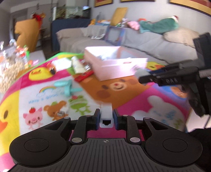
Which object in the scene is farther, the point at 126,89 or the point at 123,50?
the point at 123,50

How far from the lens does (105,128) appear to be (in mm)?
178

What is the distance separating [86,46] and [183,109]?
118.0cm

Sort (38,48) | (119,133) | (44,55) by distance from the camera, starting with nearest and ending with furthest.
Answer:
(119,133) < (44,55) < (38,48)

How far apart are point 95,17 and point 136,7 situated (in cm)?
120.8

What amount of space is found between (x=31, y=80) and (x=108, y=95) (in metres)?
0.279

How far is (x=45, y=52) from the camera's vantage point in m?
2.365

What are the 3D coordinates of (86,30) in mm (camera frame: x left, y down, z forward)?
(435, -1264, 1921)

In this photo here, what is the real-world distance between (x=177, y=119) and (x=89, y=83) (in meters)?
0.280

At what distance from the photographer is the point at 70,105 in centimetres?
21.9

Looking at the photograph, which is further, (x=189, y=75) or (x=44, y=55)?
(x=44, y=55)

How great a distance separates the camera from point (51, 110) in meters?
0.197

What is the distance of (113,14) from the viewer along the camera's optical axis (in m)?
1.403

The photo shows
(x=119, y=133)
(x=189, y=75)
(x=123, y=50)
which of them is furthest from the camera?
(x=123, y=50)

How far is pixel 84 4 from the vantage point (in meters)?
2.107

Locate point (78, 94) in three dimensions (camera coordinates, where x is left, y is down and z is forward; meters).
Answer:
(0.071, 0.021, 0.256)

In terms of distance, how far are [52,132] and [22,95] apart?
25.7cm

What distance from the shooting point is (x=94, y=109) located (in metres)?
0.219

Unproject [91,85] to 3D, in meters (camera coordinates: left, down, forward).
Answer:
(0.041, -0.006, 0.297)

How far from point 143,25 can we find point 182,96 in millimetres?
1073

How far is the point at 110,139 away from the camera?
60 mm

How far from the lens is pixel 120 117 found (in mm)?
110

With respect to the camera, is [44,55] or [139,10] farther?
[44,55]
